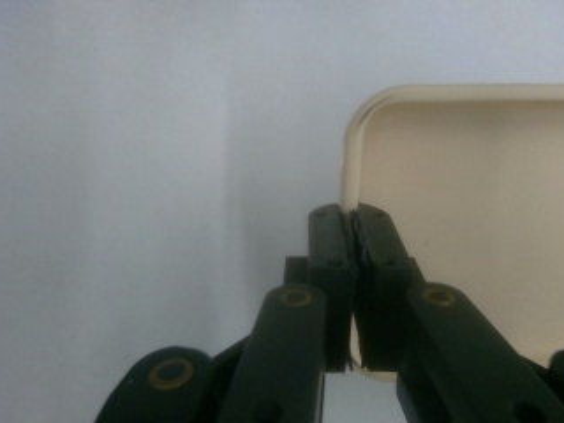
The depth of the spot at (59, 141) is 14cm.
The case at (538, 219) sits 11cm from the camera.
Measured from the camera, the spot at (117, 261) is 14cm away.
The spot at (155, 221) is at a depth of 15cm.
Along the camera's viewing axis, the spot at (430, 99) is 9cm out.
